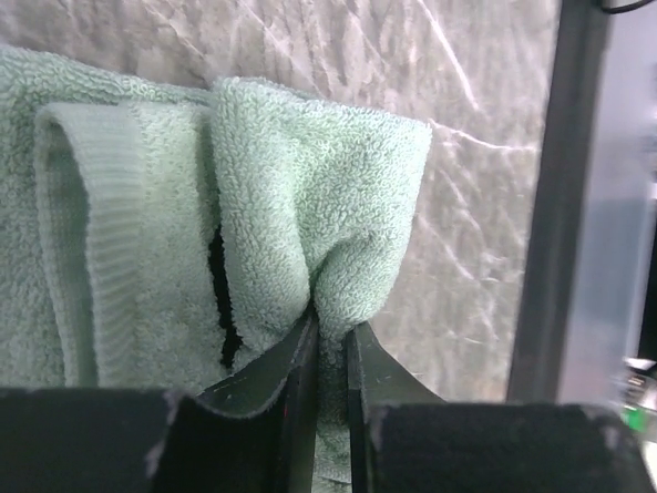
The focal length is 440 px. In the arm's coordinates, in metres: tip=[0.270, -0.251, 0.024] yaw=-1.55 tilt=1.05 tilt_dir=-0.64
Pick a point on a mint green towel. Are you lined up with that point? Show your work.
Mint green towel: at (124, 168)
Where the gripper would land if lowered vertically: (299, 311)
Error right in the image: about -0.067 m
Error up in the image: about 0.046 m
Image right, in the arm's axes = (cos(yaw), sin(yaw)) = (cos(-1.55), sin(-1.55)) = (0.021, -1.000)
Image up, in the arm's axes = (-sin(yaw), cos(yaw)) = (1.000, 0.021)
Move = error right * image right + error up * image up = -0.067 * (0.021, -1.000) + 0.046 * (1.000, 0.021) = (0.045, 0.068) m
Target = tip + move = (0.270, -0.251) + (0.045, 0.068) = (0.315, -0.183) m
Distance to move = sqrt(0.045^2 + 0.068^2) = 0.082 m
Lined up (within 0.02 m)? 0.082 >= 0.02, so no
